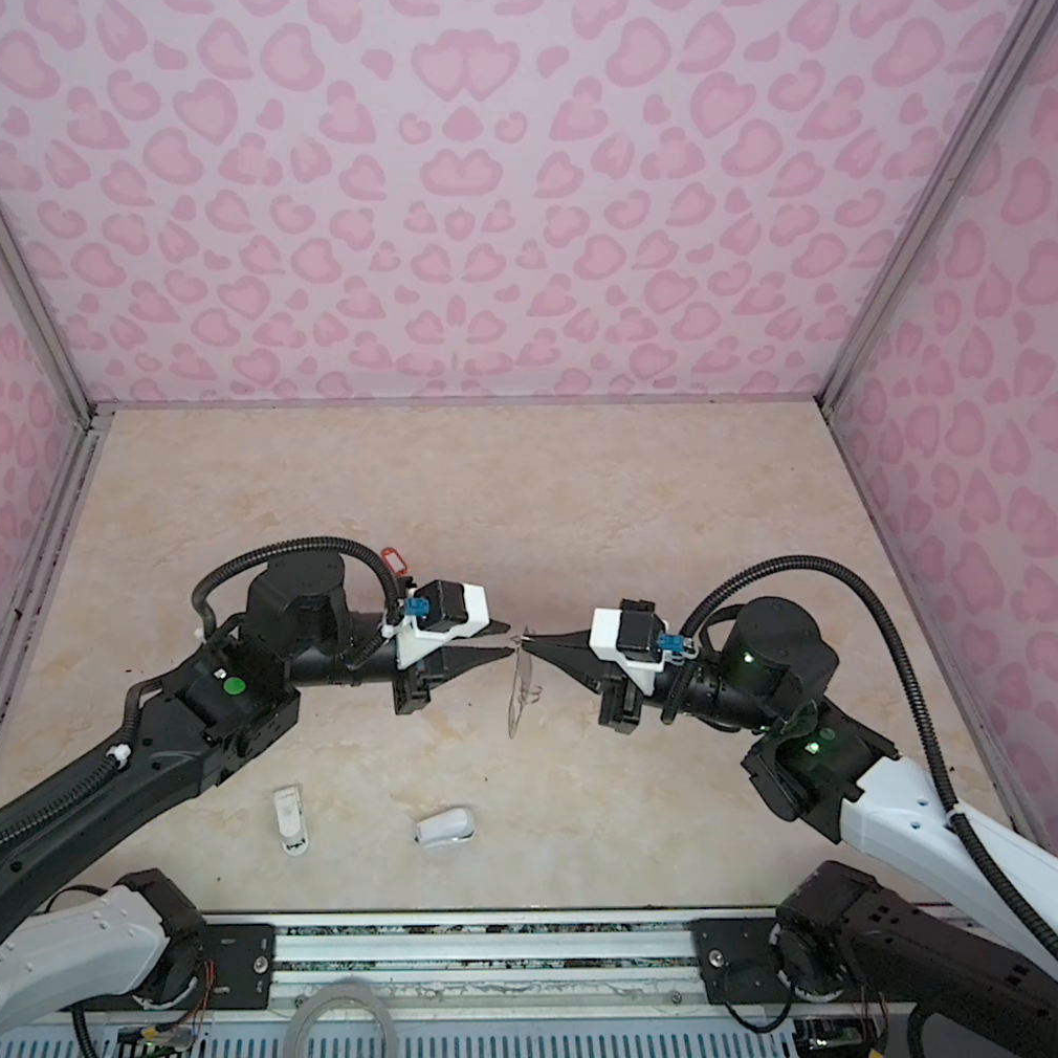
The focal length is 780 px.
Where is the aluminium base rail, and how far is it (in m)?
(230, 982), 0.737 m
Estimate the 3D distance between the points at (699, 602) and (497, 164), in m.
0.635
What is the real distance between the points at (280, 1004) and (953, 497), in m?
0.979
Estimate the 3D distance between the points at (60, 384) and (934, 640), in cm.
127.7
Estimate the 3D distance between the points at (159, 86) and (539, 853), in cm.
94.2
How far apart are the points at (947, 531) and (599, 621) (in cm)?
70.6
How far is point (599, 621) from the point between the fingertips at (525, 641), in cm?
11.2
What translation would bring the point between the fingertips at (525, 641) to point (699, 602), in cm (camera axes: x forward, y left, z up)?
-11.9, -10.8, 5.4
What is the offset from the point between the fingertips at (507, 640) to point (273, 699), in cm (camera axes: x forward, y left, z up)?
-10.9, 18.1, -1.9
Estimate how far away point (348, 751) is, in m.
0.887
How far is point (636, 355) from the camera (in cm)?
119.5
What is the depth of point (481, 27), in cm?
85.3
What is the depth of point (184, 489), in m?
1.127
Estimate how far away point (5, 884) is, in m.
0.432
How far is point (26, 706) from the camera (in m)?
0.940
